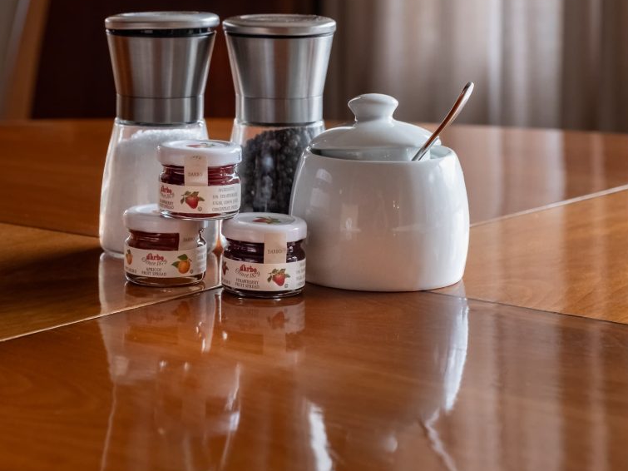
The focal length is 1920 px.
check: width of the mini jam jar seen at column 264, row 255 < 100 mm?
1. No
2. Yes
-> 2.
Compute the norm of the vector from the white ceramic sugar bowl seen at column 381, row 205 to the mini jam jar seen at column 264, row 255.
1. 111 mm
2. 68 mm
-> 2.
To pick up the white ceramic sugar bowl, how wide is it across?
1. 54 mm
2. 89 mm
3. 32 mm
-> 2.
